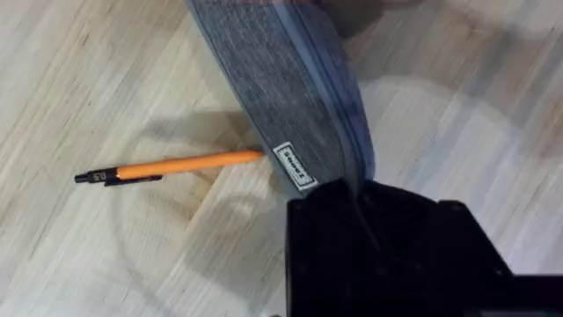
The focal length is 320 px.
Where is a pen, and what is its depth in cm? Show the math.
Location: (147, 172)
Opposite edges: (76, 182), (260, 156)
Apparent size = sqrt((260 - 76)^2 + (182 - 156)^2) = 186 px
Actual size: about 14.6 cm
Depth = focal length * actual size / apparent size = 320 * 14.6 / 186 = 25.1 cm
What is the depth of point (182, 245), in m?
0.264
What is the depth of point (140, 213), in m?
0.261
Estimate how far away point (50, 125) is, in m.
0.254
